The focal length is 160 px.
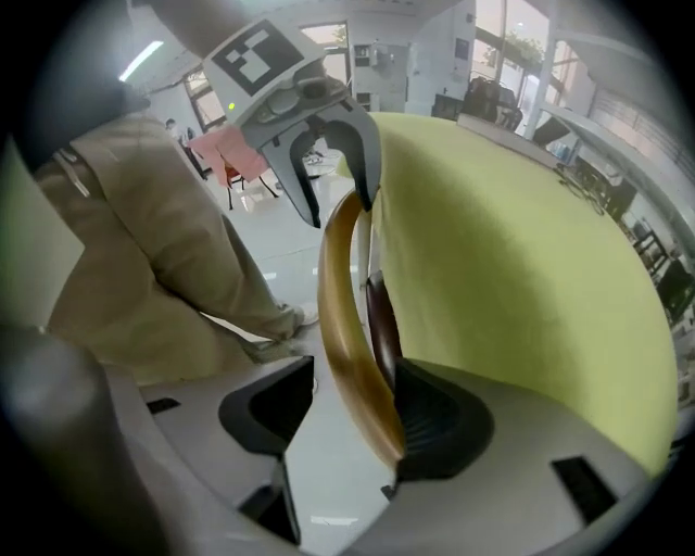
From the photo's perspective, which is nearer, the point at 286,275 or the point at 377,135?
the point at 377,135

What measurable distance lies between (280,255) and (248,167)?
0.94 meters

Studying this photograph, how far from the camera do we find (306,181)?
0.14 m

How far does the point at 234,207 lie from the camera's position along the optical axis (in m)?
1.54

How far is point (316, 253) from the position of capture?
109.5cm

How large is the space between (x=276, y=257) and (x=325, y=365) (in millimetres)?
777

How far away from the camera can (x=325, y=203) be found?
1466 millimetres

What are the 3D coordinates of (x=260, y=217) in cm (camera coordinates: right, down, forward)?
(-85.0, -58.0, 139.2)

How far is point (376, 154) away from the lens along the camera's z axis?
0.14m

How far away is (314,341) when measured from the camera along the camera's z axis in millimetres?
779

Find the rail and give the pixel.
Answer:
(345, 316)

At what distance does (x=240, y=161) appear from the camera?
110.1 cm

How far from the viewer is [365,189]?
0.520ft

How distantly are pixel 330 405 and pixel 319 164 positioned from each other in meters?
2.61

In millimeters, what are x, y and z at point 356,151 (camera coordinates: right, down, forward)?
(8, -139, 153)

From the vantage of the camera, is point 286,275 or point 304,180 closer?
point 304,180

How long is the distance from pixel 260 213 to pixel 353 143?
5.373ft
